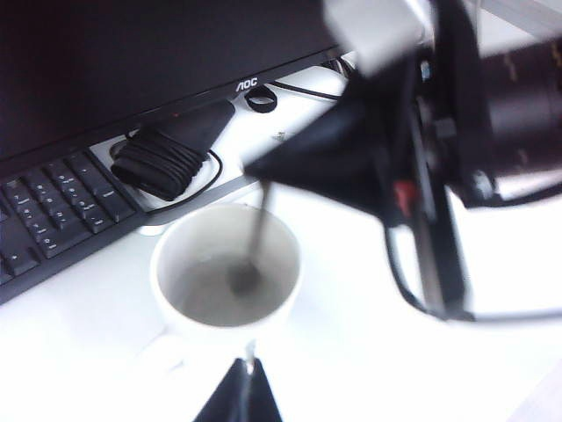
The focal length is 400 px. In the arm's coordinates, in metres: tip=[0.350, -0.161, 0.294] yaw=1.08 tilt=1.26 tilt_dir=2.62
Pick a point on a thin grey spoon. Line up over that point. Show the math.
Thin grey spoon: at (257, 230)
Spot straight below the gripper: below the picture
Gap right in the picture ≈ -0.002 m
Gap up in the picture ≈ 0.127 m
Picture right, in the arm's axes = (cos(yaw), sin(yaw)) = (cos(1.08), sin(1.08)) = (0.471, 0.882)
Picture up, in the arm's axes = (-sin(yaw), cos(yaw)) = (-0.882, 0.471)
Move = gap right · picture right + gap up · picture up = -0.002 · (0.471, 0.882) + 0.127 · (-0.882, 0.471) = (-0.113, 0.058) m
Goal = tip + move = (0.350, -0.161) + (-0.113, 0.058) = (0.237, -0.103) m
Length of the move = √((-0.113)² + 0.058²) = 0.127 m
Lined up before the move (within 0.02 m)? 0.127 ≥ 0.02, so no
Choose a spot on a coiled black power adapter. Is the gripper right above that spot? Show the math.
Coiled black power adapter: at (168, 149)
Spot straight below the gripper: below the picture
Gap right in the picture ≈ -0.097 m
Gap up in the picture ≈ 0.271 m
Picture right, in the arm's axes = (cos(yaw), sin(yaw)) = (cos(1.08), sin(1.08)) = (0.471, 0.882)
Picture up, in the arm's axes = (-sin(yaw), cos(yaw)) = (-0.882, 0.471)
Move = gap right · picture right + gap up · picture up = -0.097 · (0.471, 0.882) + 0.271 · (-0.882, 0.471) = (-0.285, 0.042) m
Goal = tip + move = (0.350, -0.161) + (-0.285, 0.042) = (0.065, -0.119) m
Length of the move = √((-0.285)² + 0.042²) = 0.288 m
Lined up (within 0.02 m)? 0.288 ≥ 0.02, so no
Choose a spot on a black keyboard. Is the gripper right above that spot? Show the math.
Black keyboard: at (61, 207)
Spot straight below the gripper: below the picture
Gap right in the picture ≈ -0.170 m
Gap up in the picture ≈ 0.196 m
Picture right, in the arm's axes = (cos(yaw), sin(yaw)) = (cos(1.08), sin(1.08)) = (0.471, 0.882)
Picture up, in the arm's axes = (-sin(yaw), cos(yaw)) = (-0.882, 0.471)
Move = gap right · picture right + gap up · picture up = -0.170 · (0.471, 0.882) + 0.196 · (-0.882, 0.471) = (-0.253, -0.058) m
Goal = tip + move = (0.350, -0.161) + (-0.253, -0.058) = (0.097, -0.219) m
Length of the move = √((-0.253)² + (-0.058)²) = 0.260 m
Lined up (within 0.02 m)? 0.260 ≥ 0.02, so no
